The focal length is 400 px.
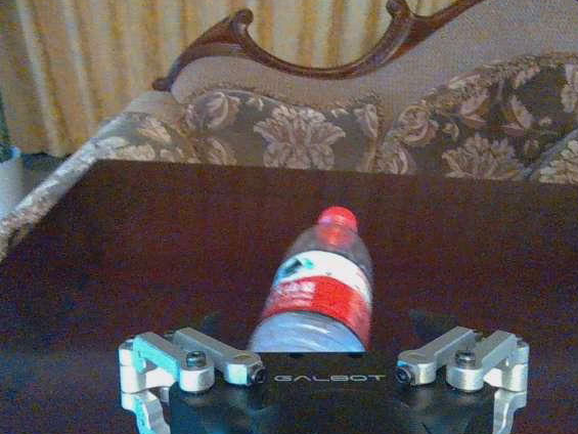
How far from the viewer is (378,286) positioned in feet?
1.055

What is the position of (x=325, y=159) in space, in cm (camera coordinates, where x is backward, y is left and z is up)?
(-142.6, -13.1, 20.4)

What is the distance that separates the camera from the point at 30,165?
2234mm

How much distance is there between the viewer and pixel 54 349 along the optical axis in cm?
25.5

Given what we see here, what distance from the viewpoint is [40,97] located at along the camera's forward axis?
82.16 inches

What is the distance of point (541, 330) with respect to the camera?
0.952 feet

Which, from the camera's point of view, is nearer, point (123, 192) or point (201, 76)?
point (123, 192)

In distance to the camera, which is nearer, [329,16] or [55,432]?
[55,432]

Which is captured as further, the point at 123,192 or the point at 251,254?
the point at 123,192

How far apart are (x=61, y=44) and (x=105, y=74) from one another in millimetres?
224

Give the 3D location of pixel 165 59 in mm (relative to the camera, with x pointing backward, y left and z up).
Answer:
(-2078, 632, 803)

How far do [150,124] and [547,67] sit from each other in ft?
4.300

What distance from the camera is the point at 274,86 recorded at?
151.5cm

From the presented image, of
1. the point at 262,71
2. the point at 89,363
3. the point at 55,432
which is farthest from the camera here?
the point at 262,71

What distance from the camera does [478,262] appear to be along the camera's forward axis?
0.358 metres

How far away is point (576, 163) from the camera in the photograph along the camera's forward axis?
1.122 metres

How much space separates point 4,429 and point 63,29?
87.21 inches

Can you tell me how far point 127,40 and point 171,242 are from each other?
202.1cm

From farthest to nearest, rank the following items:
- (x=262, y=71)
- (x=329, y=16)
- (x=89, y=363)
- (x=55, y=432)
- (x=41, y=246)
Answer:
(x=329, y=16)
(x=262, y=71)
(x=41, y=246)
(x=89, y=363)
(x=55, y=432)

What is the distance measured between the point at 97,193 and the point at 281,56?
71.57 inches

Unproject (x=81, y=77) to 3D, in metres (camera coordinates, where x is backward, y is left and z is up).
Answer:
(-2.050, 1.046, 0.704)

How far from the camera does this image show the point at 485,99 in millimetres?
1374

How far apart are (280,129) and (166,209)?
40.79 inches
